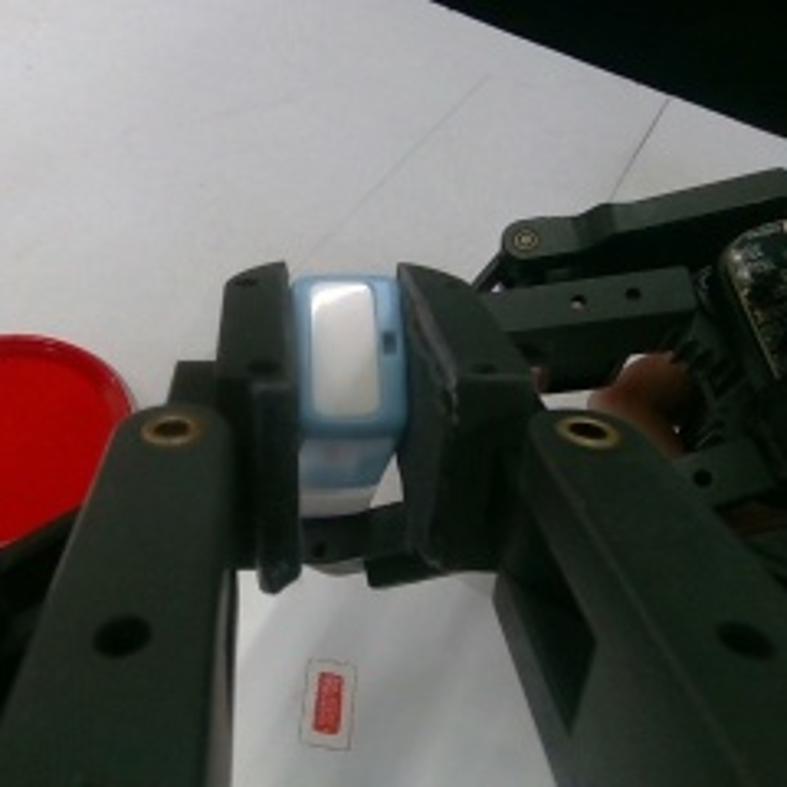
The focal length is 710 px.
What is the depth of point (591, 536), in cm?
6.3
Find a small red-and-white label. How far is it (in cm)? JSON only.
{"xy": [329, 706], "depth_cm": 18.8}
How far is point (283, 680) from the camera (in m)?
0.19
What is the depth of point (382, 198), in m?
0.32
